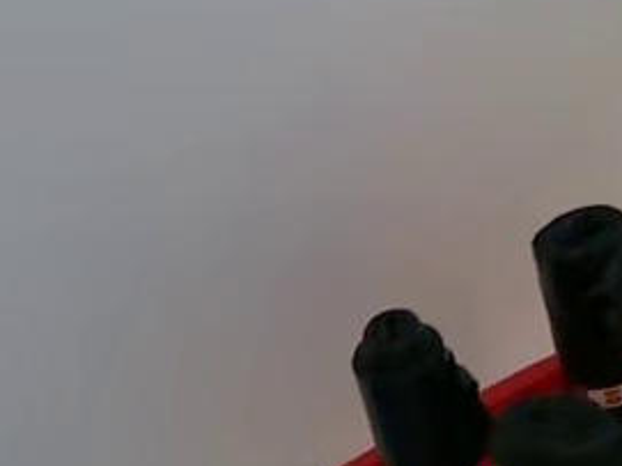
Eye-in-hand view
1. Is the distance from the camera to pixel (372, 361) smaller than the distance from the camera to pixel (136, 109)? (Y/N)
Y.
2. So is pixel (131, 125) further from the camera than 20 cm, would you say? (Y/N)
Y.
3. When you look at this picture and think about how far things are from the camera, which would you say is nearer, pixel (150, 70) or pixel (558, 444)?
Of the two, pixel (150, 70) and pixel (558, 444), the one nearest the camera is pixel (558, 444).
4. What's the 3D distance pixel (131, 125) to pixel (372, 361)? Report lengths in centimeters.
Pixel (131, 125) and pixel (372, 361) sit about 18.5 cm from each other.
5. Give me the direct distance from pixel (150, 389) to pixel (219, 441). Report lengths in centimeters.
Between pixel (150, 389) and pixel (219, 441), the distance is 5.3 cm.
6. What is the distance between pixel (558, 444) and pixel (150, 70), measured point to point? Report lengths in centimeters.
The vector from pixel (558, 444) to pixel (150, 70) has a length of 28.0 cm.
